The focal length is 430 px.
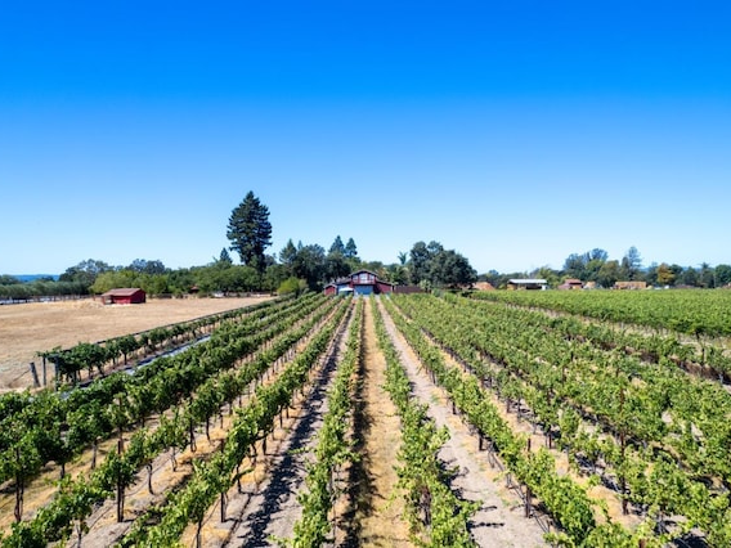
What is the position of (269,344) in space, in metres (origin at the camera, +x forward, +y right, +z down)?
(33.58, -7.46, 5.52)

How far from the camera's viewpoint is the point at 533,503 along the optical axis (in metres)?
10.5

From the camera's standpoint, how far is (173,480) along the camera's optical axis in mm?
12001

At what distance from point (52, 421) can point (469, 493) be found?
13.1 meters

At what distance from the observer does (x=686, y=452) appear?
10817mm

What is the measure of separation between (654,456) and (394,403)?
9.29 meters

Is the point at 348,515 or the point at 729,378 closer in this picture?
the point at 348,515

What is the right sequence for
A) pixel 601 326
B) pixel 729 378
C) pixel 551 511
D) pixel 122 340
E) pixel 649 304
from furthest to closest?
pixel 649 304 > pixel 601 326 > pixel 122 340 > pixel 729 378 > pixel 551 511

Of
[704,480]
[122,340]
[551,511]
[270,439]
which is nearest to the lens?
[551,511]

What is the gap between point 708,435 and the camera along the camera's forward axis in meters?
12.0

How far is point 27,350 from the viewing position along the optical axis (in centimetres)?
3117

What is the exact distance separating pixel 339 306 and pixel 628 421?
1944 inches

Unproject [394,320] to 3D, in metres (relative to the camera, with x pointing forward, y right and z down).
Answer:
(42.54, 2.91, 4.73)

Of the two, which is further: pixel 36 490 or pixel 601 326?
pixel 601 326

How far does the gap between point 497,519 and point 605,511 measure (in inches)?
113

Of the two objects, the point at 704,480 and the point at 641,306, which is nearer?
the point at 704,480

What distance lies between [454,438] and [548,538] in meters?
6.95

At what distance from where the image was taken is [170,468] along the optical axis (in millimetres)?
12767

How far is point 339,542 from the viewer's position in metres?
9.26

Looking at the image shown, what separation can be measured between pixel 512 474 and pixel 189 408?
394 inches

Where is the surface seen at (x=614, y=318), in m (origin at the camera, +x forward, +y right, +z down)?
(38.14, 22.45, 4.05)

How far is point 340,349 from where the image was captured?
3124 cm

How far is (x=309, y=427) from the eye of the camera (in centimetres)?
1597
